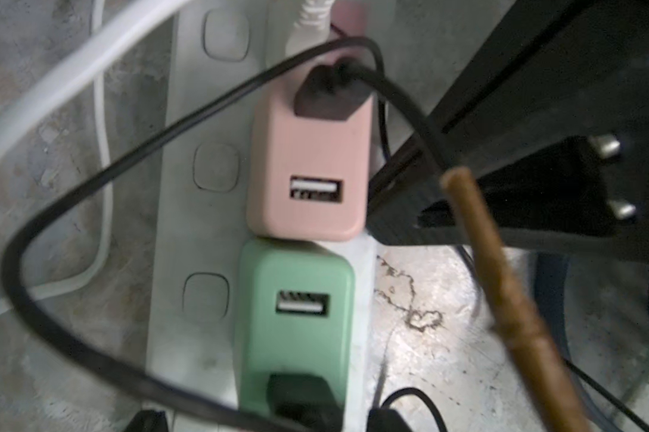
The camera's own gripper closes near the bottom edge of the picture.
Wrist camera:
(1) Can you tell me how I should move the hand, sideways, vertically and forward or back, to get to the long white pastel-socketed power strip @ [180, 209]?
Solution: 2.9 cm to the left, 2.5 cm up and 5.6 cm forward
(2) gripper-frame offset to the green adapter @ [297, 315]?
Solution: 0.7 cm to the right, 2.3 cm up and 1.0 cm forward
